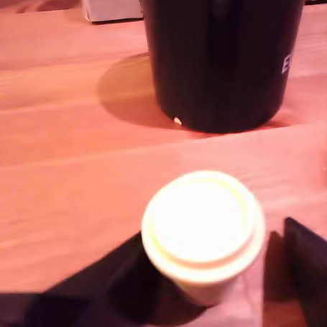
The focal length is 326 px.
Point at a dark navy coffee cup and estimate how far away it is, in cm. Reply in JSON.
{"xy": [221, 54], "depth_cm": 14.6}
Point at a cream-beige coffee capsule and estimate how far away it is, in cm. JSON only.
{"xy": [202, 229], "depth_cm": 8.8}
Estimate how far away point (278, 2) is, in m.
0.14
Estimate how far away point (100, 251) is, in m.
0.13
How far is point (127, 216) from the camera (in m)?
0.14
